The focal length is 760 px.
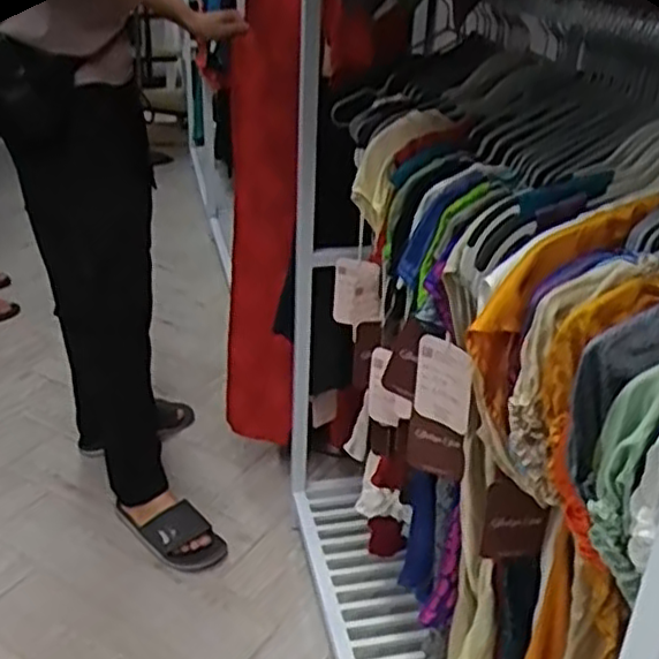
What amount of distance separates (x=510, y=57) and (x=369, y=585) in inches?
34.20

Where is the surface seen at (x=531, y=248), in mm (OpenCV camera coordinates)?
(150, -60, 571)

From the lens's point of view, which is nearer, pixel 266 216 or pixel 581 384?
pixel 581 384

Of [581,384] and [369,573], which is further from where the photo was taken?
[369,573]

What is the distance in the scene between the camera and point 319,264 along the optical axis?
1296mm

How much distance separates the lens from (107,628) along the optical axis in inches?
50.43

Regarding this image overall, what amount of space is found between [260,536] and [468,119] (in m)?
0.952

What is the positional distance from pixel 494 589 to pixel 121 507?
34.60 inches

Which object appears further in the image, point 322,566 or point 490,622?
point 322,566

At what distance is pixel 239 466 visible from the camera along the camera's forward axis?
1.702m

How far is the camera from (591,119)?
29.31 inches

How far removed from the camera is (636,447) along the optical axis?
424mm

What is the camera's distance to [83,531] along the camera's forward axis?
57.13 inches

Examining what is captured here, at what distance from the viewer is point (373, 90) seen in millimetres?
1081

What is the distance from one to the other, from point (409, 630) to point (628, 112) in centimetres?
86.9

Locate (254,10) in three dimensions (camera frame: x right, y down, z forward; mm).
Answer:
(-135, -571, 1352)

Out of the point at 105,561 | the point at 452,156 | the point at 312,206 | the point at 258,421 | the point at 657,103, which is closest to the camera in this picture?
the point at 657,103

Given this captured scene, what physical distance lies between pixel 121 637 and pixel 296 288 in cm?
64.8

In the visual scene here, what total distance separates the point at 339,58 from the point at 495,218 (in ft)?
2.287

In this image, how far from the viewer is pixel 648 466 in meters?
0.426

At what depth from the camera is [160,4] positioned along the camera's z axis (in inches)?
52.46

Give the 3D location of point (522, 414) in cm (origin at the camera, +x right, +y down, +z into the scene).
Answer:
(13.4, 5.9, 53.9)

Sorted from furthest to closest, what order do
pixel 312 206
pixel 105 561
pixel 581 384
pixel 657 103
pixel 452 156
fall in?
pixel 105 561, pixel 312 206, pixel 452 156, pixel 657 103, pixel 581 384
